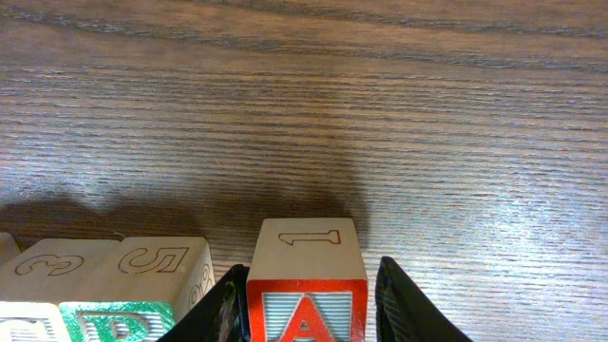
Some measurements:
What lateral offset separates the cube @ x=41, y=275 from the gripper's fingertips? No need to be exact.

Left: 3 inches.

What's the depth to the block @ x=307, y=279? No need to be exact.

3 inches.

